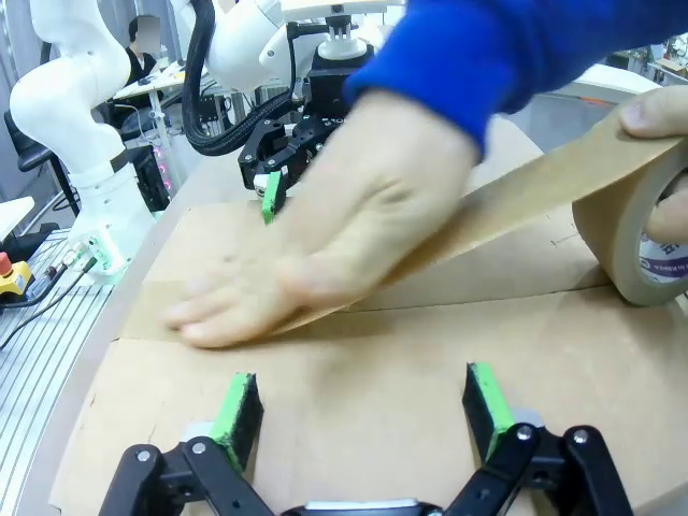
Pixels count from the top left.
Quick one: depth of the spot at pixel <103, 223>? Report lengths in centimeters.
57.4
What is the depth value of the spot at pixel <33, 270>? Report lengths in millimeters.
659
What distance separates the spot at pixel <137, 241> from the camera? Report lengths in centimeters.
62.2
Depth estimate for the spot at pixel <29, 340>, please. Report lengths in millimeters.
507
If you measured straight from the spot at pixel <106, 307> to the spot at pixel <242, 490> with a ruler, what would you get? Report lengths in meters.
0.354
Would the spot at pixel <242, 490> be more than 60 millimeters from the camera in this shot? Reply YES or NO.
YES
